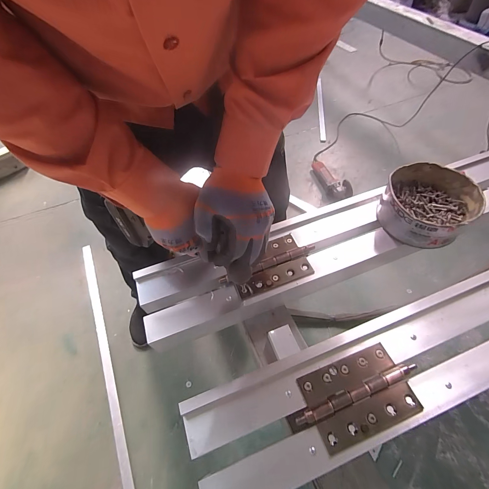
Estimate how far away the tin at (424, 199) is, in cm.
54.5
